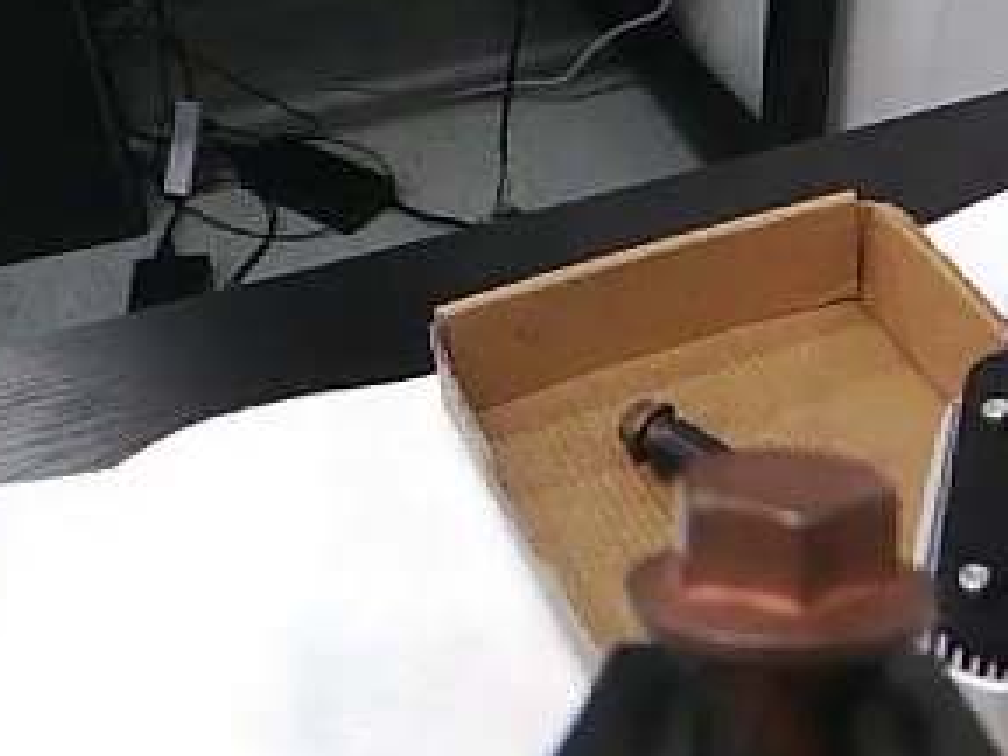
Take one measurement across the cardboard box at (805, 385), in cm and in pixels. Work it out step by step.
Real size ~ 16.4 cm
Edge pixels: (496, 493), (1002, 317)
Size in pixels = sqrt((1002 - 496)**2 + (493 - 317)**2) = 536 px
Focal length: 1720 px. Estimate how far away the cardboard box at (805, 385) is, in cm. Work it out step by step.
Depth = focal length * real size / size in pixels = 1720 * 16.4 / 536 = 52.6 cm
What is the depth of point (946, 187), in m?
0.65
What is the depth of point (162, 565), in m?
0.50
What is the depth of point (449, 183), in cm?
180.2
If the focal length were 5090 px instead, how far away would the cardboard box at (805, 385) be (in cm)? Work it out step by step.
Depth = focal length * real size / size in pixels = 5090 * 16.4 / 536 = 155.7 cm
